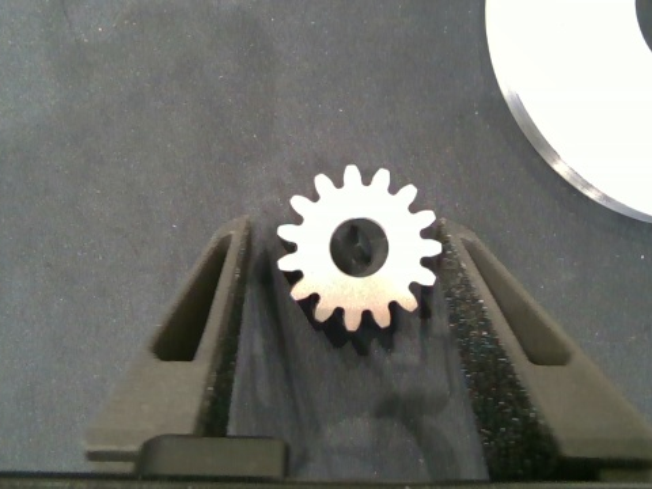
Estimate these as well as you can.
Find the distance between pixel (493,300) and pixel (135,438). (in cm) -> Roughly 7cm
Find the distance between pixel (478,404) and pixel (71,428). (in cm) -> Roughly 12cm
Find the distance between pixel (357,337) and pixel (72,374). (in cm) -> Roughly 9cm
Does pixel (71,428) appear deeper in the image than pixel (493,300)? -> Yes
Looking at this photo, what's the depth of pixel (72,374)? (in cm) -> Roughly 13cm
